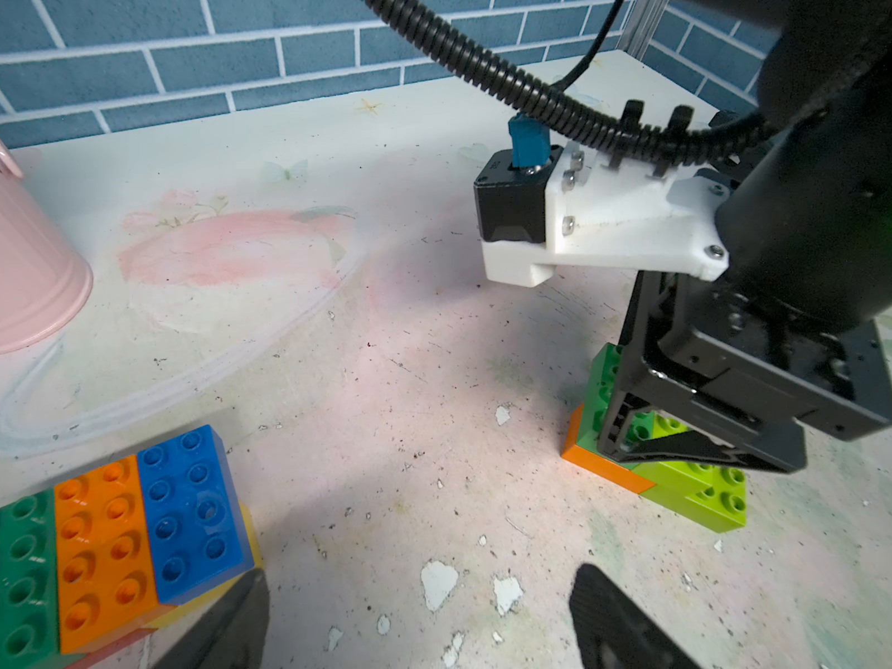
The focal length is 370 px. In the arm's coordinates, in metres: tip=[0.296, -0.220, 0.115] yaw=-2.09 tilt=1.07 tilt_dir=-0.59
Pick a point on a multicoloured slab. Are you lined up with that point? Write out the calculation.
Multicoloured slab: pixel (100, 538)
Spot straight below the gripper: (395, 600)
Error right in the picture ≈ -0.125 m
Error up in the picture ≈ 0.019 m
Picture right, in the arm's axes = (cos(yaw), sin(yaw)) = (cos(-2.09), sin(-2.09)) = (-0.496, -0.868)
Picture up, in the arm's axes = (-sin(yaw), cos(yaw)) = (0.868, -0.496)
Move = error right · picture right + error up · picture up = -0.125 · (-0.496, -0.868) + 0.019 · (0.868, -0.496) = (0.078, 0.099) m
New position = tip + move = (0.296, -0.220) + (0.078, 0.099) = (0.374, -0.121) m
Distance to move = √(0.078² + 0.099²) = 0.126 m
Lined up (within 0.02 m)? 0.126 ≥ 0.02, so no
